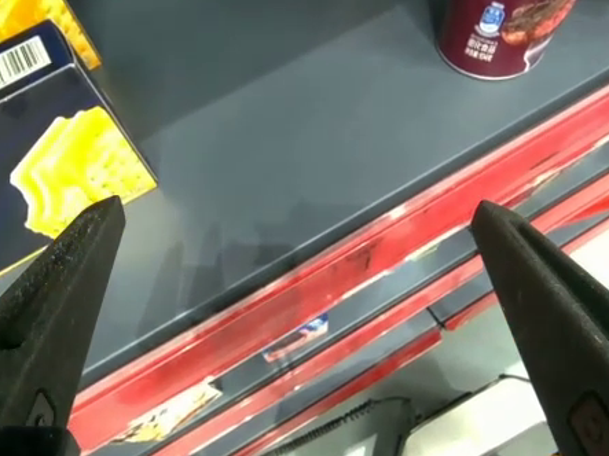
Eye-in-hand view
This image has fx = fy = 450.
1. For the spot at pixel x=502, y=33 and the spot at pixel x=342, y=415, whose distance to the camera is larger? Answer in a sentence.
Measured from the camera, the farther of the spot at pixel x=502, y=33 and the spot at pixel x=342, y=415 is the spot at pixel x=342, y=415.
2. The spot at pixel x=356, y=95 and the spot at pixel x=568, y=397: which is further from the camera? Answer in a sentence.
Comparing the spot at pixel x=356, y=95 with the spot at pixel x=568, y=397, the object at greater depth is the spot at pixel x=356, y=95.
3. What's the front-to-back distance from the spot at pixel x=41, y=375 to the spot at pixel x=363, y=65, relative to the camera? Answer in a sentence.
Relative to the camera, the spot at pixel x=363, y=65 is deeper than the spot at pixel x=41, y=375 by 22.0 cm.
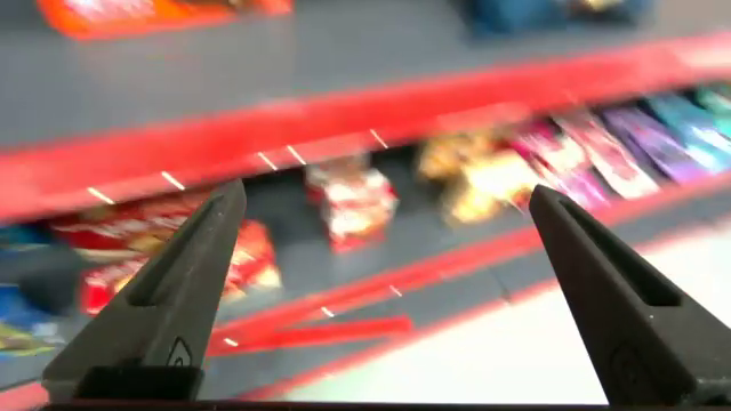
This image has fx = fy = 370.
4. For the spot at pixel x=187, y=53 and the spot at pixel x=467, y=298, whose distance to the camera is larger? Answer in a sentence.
Measured from the camera, the farther of the spot at pixel x=187, y=53 and the spot at pixel x=467, y=298 is the spot at pixel x=467, y=298.
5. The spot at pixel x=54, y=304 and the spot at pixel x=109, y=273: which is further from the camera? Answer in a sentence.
Comparing the spot at pixel x=54, y=304 with the spot at pixel x=109, y=273, the object at greater depth is the spot at pixel x=54, y=304.
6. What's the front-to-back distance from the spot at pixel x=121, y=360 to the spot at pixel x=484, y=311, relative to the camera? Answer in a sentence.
Relative to the camera, the spot at pixel x=484, y=311 is deeper than the spot at pixel x=121, y=360 by 90.4 cm.
